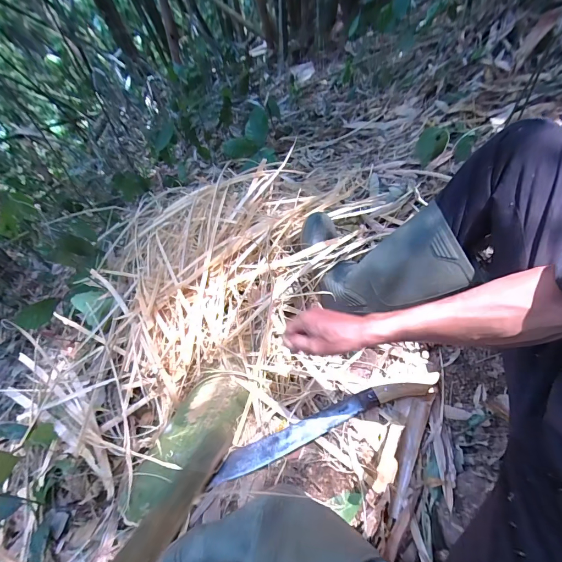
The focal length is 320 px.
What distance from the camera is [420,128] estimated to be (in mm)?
1092

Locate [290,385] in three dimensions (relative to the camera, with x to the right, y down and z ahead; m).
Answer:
(0.018, 0.211, 0.653)

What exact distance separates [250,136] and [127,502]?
1.31m

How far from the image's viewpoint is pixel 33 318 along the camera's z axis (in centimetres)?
114.7

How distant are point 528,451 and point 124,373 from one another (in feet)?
2.30

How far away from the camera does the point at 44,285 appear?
89.39 inches

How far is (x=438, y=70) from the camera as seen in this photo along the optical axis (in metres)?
1.26

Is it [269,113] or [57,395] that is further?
[269,113]

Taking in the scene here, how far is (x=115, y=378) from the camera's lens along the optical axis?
0.72m

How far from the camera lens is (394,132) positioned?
4.294ft

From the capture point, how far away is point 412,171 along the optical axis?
0.95m

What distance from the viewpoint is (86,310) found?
853 millimetres

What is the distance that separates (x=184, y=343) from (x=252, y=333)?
0.15 m

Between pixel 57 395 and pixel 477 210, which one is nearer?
pixel 477 210

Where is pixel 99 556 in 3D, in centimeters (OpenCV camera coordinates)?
(-31.1, 47.1, 55.2)

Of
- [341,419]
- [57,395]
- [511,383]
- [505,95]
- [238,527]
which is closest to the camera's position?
[511,383]

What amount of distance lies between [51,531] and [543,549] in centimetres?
79.9

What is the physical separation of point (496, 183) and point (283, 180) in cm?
77.3

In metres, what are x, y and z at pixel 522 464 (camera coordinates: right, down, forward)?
(0.265, 0.201, 0.354)

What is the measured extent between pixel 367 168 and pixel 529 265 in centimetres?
72.3

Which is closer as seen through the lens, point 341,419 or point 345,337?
point 345,337

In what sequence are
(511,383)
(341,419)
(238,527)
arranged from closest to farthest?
(511,383), (238,527), (341,419)

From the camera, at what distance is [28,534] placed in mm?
637
